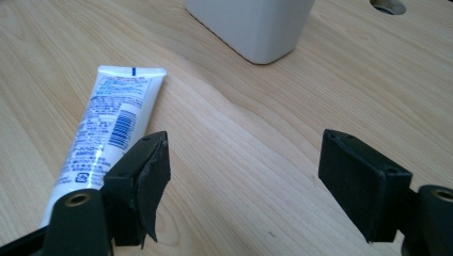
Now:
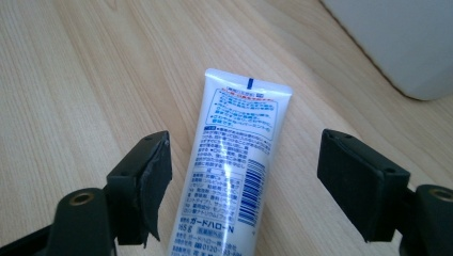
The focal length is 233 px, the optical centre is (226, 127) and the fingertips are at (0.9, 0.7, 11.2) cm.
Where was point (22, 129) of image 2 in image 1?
out of view
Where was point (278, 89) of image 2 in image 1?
[155, 71]
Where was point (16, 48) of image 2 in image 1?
out of view
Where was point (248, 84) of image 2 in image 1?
[132, 72]
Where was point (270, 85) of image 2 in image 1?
[150, 70]
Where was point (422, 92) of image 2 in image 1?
[263, 58]
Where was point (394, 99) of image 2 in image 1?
[246, 67]
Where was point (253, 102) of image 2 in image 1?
[134, 82]
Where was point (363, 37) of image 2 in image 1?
[221, 31]
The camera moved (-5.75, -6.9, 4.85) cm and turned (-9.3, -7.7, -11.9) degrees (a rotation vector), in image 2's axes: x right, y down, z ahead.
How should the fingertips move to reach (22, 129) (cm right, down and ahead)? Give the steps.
Match in image 1: out of view, so can't triangulate
Depth ≈ 15.2 cm
Right of the camera = (x - centre x) · depth / focal length = (22 - 226) · 15.2 / 233 = -13.3 cm
Down from the camera = (y - centre y) · depth / focal length = (129 - 127) · 15.2 / 233 = 0.1 cm
Offset = (right, down, depth) - fingertips = (-13.3, 0.1, 15.2) - (0.9, 0.7, 11.2) = (-14.2, -0.6, 4.0) cm
Would the fingertips close on that exact spot? no
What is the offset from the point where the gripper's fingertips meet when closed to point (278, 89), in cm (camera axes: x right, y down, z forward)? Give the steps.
Match in image 1: (155, 71)
Lens distortion: small
Without the rotation = (155, 71) rotated by (9.3, 7.7, 11.9) degrees = (202, 21)
Shift in x = 202 - 278 = -76 px
Pixels from centre = 202 - 226 = -24 px
Depth = (focal length · move right - pixels from centre · move ahead) / shift = (233 · (-5.75) - (-24) · 4.85) / (-76) = (-1339.75 - (-116.4)) / (-76) = -1223.35 / (-76) = 16.1 cm
Right of the camera = (x - centre x) · depth / focal length = (278 - 226) · 16.1 / 233 = 3.6 cm
Down from the camera = (y - centre y) · depth / focal length = (89 - 127) · 16.1 / 233 = -2.6 cm
Offset = (right, down, depth) - fingertips = (3.6, -2.6, 16.1) - (0.9, 0.7, 11.2) = (2.7, -3.3, 4.9) cm
Would the fingertips close on that exact spot? no
